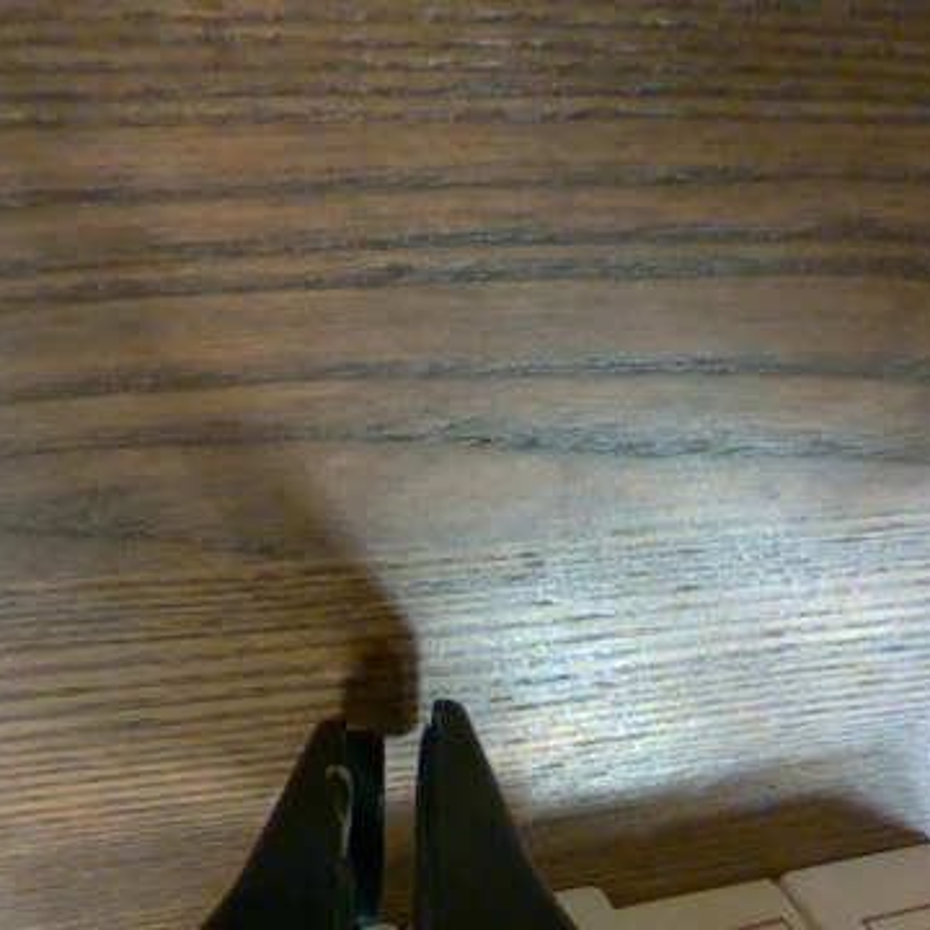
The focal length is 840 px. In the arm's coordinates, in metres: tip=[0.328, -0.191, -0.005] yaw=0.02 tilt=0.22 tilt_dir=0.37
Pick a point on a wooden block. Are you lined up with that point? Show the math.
Wooden block: pixel (902, 889)
Where the gripper would land: (354, 737)
Error right in the image ≈ 0.085 m
Error up in the image ≈ -0.039 m
Image right, in the arm's axes = (cos(yaw), sin(yaw)) = (cos(0.02), sin(0.02)) = (1.000, 0.020)
Image up, in the arm's axes = (-sin(yaw), cos(yaw)) = (-0.020, 1.000)
Move = error right × image right + error up × image up = 0.085 × (1.000, 0.020) + (-0.039) × (-0.020, 1.000) = (0.086, -0.037) m
Target = tip + move = (0.328, -0.191) + (0.086, -0.037) = (0.414, -0.228) m
Length of the move = √(0.086² + (-0.037)²) = 0.094 m
Lined up (within 0.02 m)? 0.094 ≥ 0.02, so no
